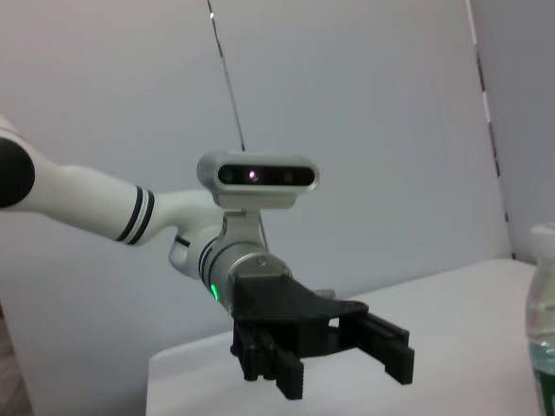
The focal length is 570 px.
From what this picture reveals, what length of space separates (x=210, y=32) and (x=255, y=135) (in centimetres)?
16.5

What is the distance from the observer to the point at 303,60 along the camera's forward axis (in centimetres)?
88.5

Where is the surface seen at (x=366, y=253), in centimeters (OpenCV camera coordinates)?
(14.6, 7.4, 93.8)

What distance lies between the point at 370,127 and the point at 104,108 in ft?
1.340

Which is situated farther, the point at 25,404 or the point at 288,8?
the point at 25,404

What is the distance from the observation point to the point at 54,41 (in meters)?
0.819

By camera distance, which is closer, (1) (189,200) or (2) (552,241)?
(2) (552,241)

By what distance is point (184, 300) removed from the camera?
892 mm

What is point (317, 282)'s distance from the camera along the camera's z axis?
931mm

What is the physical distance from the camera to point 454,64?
92.3cm

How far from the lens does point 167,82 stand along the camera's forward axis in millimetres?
851

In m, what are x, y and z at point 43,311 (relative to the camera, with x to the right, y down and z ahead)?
(-0.348, 0.155, 0.859)

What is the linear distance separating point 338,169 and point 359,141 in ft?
0.180

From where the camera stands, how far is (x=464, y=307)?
776 millimetres

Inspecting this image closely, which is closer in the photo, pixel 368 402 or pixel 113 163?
pixel 368 402

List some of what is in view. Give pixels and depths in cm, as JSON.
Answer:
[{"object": "bottle", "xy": [549, 340], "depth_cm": 38.7}]

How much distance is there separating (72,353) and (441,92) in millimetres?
705

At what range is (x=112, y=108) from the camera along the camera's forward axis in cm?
84.2
